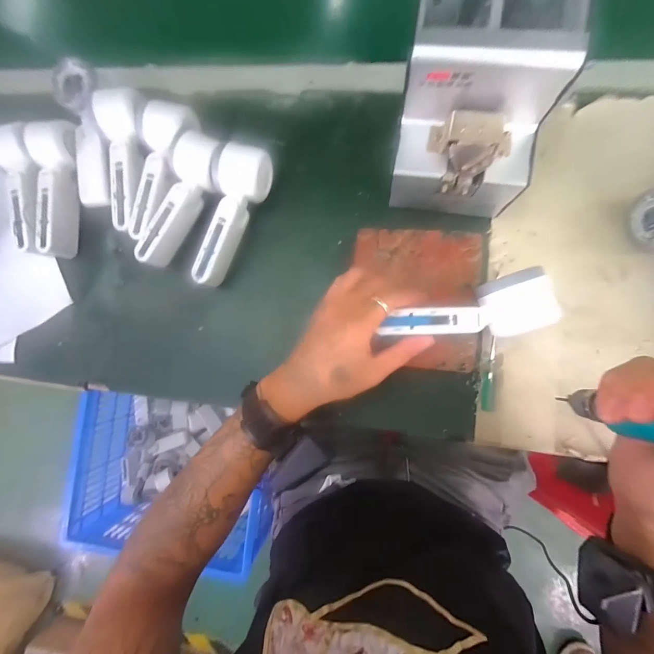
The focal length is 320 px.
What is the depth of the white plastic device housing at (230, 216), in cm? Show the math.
Edge pixels: (250, 145), (215, 287)
True size ≈ 17.7 cm
Apparent size = √((250 - 215)² + (287 - 145)²) = 146 px
Depth = focal length × true size / apparent size = 320 × 17.7 / 146 = 38.8 cm
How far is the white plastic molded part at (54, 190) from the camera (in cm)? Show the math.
Edge pixels: (48, 121), (57, 258)
True size ≈ 17.4 cm
Apparent size = √((57 - 48)² + (258 - 121)²) = 137 px
Depth = focal length × true size / apparent size = 320 × 17.4 / 137 = 40.6 cm
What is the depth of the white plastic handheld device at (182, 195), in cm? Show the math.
Edge pixels: (205, 134), (153, 267)
True size ≈ 17.2 cm
Apparent size = √((205 - 153)² + (267 - 134)²) = 143 px
Depth = focal length × true size / apparent size = 320 × 17.2 / 143 = 38.5 cm
